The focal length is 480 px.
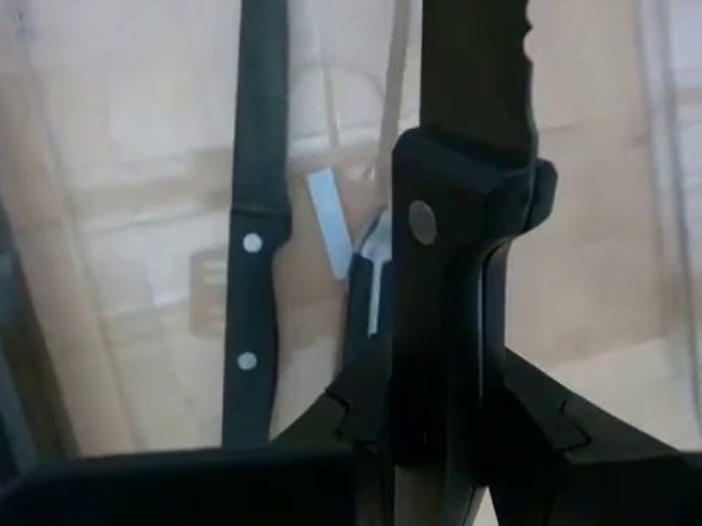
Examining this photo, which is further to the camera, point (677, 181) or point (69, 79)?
point (677, 181)

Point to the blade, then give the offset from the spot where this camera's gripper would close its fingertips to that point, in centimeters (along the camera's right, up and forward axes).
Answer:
[481, 59], offset (-0.2, 4.8, -4.6)

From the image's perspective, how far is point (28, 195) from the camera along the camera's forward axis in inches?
6.44

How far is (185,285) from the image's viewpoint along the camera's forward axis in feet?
0.560

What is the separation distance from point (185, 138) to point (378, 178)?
0.067m

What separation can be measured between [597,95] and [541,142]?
29 mm

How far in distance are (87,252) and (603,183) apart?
191 mm

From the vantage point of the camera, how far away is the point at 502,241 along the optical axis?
2.54 inches

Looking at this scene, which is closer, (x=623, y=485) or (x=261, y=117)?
(x=623, y=485)

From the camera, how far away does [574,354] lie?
18.5 centimetres

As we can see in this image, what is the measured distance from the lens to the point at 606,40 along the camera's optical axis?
0.172 metres

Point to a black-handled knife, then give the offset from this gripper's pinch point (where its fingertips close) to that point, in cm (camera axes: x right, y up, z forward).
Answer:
(462, 174), offset (-0.4, 3.2, -4.5)

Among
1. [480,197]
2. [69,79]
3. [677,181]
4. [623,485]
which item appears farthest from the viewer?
[677,181]

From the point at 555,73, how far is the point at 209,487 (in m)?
0.184

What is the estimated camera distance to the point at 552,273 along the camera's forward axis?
0.181 m

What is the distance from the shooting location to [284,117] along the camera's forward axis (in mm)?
166

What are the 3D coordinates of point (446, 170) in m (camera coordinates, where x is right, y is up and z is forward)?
(0.013, 0.013, 0.065)

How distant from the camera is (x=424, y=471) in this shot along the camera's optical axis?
7.9cm

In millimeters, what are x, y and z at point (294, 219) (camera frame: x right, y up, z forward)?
(-19, 15, 170)
